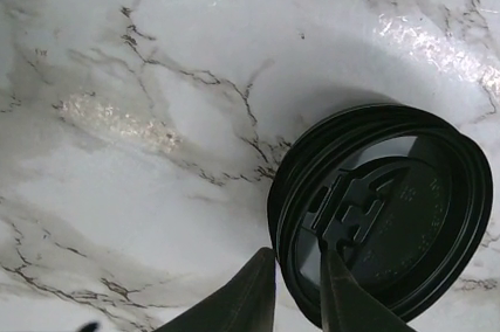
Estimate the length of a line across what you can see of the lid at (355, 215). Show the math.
Actual span ≈ 9.7 cm
Edge pixels: (268, 221), (491, 206)
Span in the image = √((491 − 268)² + (221 − 206)²) = 224 px
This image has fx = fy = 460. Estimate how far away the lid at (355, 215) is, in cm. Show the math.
Distance = focal length × actual span ÷ span in the image = 460 × 9.7 ÷ 224 = 19.9 cm
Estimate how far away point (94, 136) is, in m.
0.19
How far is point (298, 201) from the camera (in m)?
0.17
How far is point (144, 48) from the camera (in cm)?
17.7
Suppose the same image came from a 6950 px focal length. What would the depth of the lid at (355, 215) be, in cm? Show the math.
Distance = focal length × actual span ÷ span in the image = 6950 × 9.7 ÷ 224 = 301.0 cm
